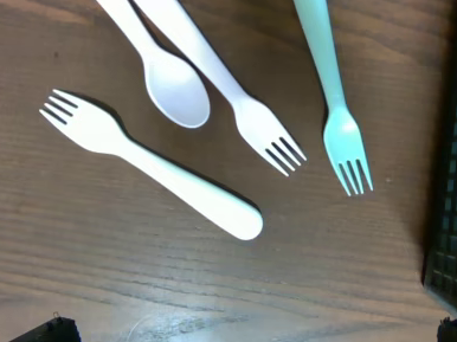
The vertical direction in the image that takes the gripper toward the white fork at (82, 121) is up.
Horizontal side of the teal fork at (342, 140) where the fingertips appear: left
Compared with the white fork at (82, 121), the jaws are further to the right in the image.
